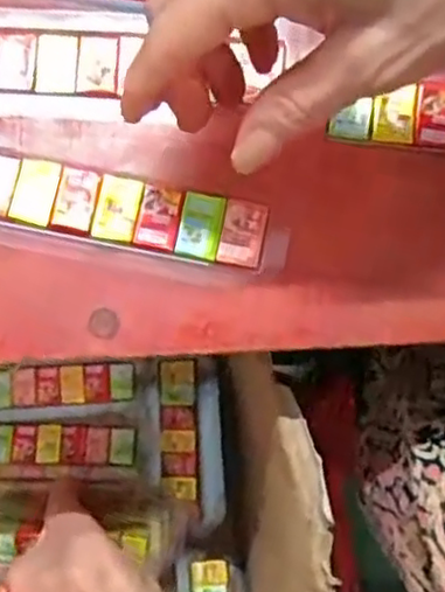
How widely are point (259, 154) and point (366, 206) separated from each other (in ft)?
0.265

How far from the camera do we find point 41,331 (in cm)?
28.9

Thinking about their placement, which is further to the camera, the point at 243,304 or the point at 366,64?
the point at 243,304

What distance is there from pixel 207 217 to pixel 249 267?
0.026 m

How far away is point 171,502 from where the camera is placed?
0.551 metres

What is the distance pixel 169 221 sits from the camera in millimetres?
290

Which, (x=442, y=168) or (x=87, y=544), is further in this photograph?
(x=87, y=544)

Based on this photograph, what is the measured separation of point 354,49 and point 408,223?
116 millimetres

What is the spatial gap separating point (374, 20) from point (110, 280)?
0.144 m

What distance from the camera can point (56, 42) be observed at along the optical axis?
0.298 m

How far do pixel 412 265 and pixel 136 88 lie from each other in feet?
0.453

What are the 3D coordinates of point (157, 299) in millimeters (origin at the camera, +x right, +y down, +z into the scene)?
(-26, 1, 292)

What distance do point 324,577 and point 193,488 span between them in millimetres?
220

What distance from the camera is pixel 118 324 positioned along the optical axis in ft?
0.958

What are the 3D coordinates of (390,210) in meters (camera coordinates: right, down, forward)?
(0.067, -0.034, 0.301)

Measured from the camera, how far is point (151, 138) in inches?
11.31

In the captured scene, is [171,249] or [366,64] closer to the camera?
[366,64]

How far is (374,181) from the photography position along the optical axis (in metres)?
0.299

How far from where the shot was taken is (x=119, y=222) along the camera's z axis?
0.290m

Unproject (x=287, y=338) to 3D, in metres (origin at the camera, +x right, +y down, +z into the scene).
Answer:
(0.025, 0.016, 0.294)

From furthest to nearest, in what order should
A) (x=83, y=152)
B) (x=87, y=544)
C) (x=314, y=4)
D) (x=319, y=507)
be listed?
(x=87, y=544), (x=319, y=507), (x=83, y=152), (x=314, y=4)

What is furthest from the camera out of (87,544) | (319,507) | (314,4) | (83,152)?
(87,544)

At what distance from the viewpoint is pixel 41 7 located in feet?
0.983
